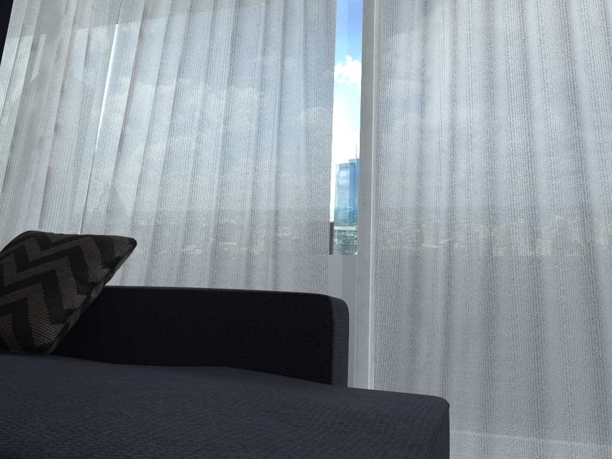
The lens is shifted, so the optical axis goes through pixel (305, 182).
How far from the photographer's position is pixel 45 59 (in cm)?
266

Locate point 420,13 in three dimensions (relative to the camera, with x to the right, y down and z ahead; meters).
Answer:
(0.43, -0.64, 2.01)

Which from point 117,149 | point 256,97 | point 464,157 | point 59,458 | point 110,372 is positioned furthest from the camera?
point 117,149

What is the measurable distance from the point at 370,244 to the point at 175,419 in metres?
1.45

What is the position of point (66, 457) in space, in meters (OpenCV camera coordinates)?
(-0.20, 0.23, 0.44)

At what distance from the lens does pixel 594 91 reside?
71.4 inches

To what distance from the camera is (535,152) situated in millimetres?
1771

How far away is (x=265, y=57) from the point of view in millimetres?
2250

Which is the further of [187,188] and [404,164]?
[187,188]

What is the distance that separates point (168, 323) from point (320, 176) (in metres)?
0.89

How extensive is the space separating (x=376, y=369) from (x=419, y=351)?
0.51ft

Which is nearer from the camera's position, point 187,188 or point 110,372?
point 110,372

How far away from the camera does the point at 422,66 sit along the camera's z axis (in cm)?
192

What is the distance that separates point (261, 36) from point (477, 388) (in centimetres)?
163

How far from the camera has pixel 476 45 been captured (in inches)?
77.5

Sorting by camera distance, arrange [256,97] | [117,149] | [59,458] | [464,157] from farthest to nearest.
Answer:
[117,149], [256,97], [464,157], [59,458]

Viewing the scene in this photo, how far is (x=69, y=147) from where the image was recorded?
2.47m

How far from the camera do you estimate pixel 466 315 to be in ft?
5.68

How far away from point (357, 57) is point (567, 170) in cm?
96

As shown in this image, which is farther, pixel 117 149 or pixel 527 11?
pixel 117 149

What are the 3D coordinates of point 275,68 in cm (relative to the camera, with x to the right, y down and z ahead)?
(-13, -49, 227)

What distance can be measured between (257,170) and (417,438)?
1569 millimetres

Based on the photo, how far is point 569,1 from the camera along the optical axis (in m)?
1.85
